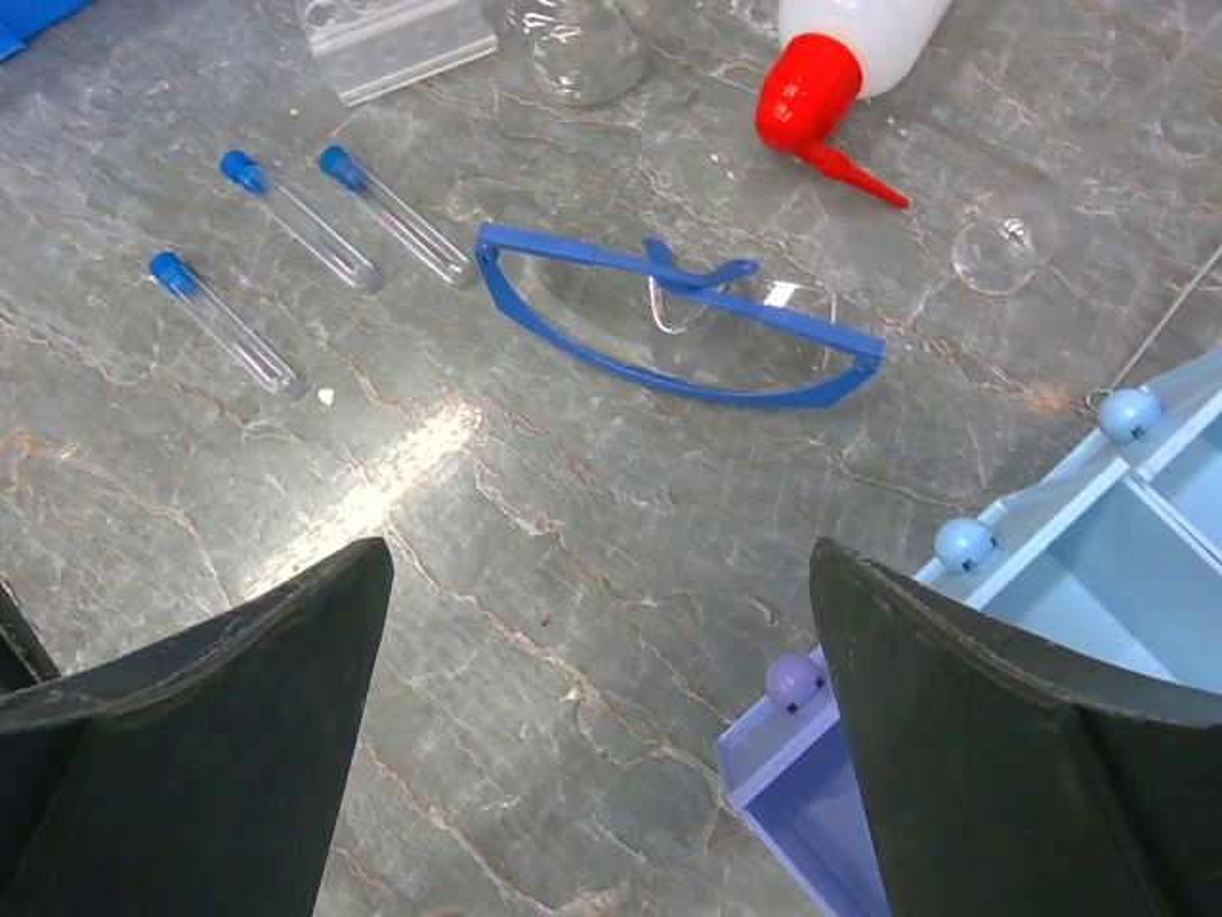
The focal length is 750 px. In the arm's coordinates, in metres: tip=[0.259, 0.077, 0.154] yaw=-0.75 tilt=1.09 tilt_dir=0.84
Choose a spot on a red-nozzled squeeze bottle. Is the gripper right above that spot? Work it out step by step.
Red-nozzled squeeze bottle: pixel (850, 48)
Where the gripper would land: (615, 597)
Gap right in the image ≈ 0.093 m
Gap up in the image ≈ 0.200 m
Image right, in the arm's axes = (cos(yaw), sin(yaw)) = (cos(-0.75), sin(-0.75)) = (0.732, -0.682)
Image up, in the arm's axes = (-sin(yaw), cos(yaw)) = (0.682, 0.732)
Move = gap right · image right + gap up · image up = 0.093 · (0.732, -0.682) + 0.200 · (0.682, 0.732) = (0.204, 0.083) m
Target = tip + move = (0.259, 0.077) + (0.204, 0.083) = (0.463, 0.160) m
Distance to move = √(0.204² + 0.083²) = 0.220 m
Lined up (within 0.02 m)? 0.220 ≥ 0.02, so no
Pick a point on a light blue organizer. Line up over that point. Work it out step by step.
Light blue organizer: pixel (1096, 558)
Where the gripper would land: (615, 597)
Gap right in the image ≈ 0.167 m
Gap up in the image ≈ 0.010 m
Image right, in the arm's axes = (cos(yaw), sin(yaw)) = (cos(-0.75), sin(-0.75)) = (0.732, -0.682)
Image up, in the arm's axes = (-sin(yaw), cos(yaw)) = (0.682, 0.732)
Move = gap right · image right + gap up · image up = 0.167 · (0.732, -0.682) + 0.010 · (0.682, 0.732) = (0.129, -0.107) m
Target = tip + move = (0.259, 0.077) + (0.129, -0.107) = (0.388, -0.030) m
Distance to move = √(0.129² + (-0.107)²) = 0.168 m
Lined up already (within 0.02 m)? 0.168 ≥ 0.02, so no
